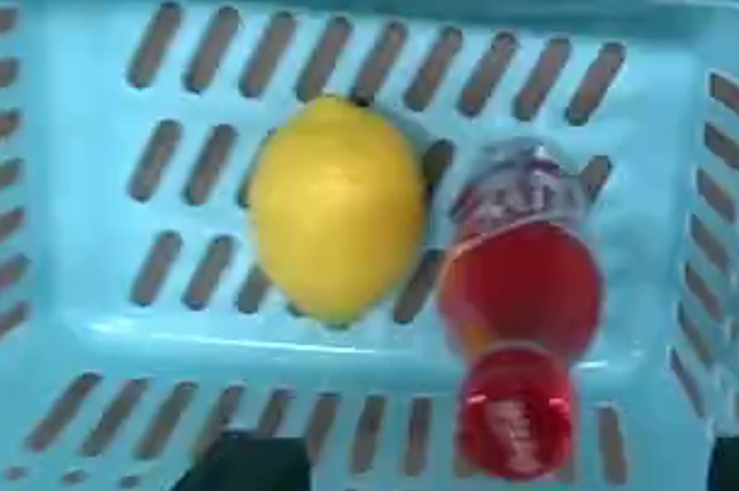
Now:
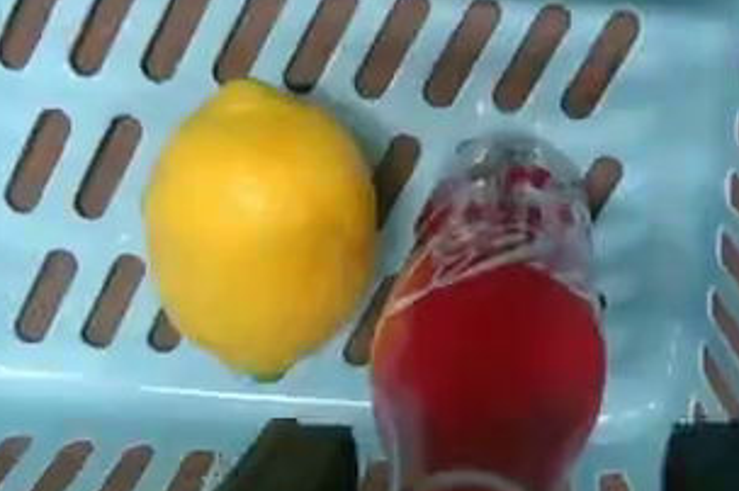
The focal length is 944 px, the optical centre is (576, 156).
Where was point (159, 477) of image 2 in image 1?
[252, 407]
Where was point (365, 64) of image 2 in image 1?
[413, 84]
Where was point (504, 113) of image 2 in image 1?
[520, 121]
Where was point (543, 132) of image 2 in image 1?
[551, 135]
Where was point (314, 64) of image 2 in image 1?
[373, 84]
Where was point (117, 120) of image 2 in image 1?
[219, 128]
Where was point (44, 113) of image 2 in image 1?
[162, 122]
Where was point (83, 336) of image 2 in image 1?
[184, 301]
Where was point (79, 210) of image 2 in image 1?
[186, 199]
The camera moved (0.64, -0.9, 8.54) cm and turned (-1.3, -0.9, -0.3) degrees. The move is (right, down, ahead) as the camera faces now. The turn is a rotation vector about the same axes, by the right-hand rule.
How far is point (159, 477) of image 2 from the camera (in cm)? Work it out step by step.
Match in image 1: (252, 407)
Lens distortion: small
With the camera's turn undone = (252, 407) rotated by (1.3, 0.9, 0.3) degrees = (269, 381)
Parallax in x = 269 − 159 = 110 px
Pixels from centre = 269 − 576 = -307 px
Depth = (focal length × move right − pixels from centre × move ahead) ÷ parallax = (944 × 0.64 − (-307) × 8.54) ÷ 110 = (604.16 − (-2621.78)) ÷ 110 = 3225.94 ÷ 110 = 29.3 cm
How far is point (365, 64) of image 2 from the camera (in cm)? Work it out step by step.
Match in image 1: (413, 84)
Lens distortion: small
With the camera's turn undone = (413, 84) rotated by (1.3, 0.9, 0.3) degrees = (428, 62)
Parallax in x = 428 − 365 = 63 px
Pixels from centre = 428 − 576 = -148 px
Depth = (focal length × move right − pixels from centre × move ahead) ÷ parallax = (944 × 0.64 − (-148) × 8.54) ÷ 63 = (604.16 − (-1263.92)) ÷ 63 = 1868.08 ÷ 63 = 29.7 cm
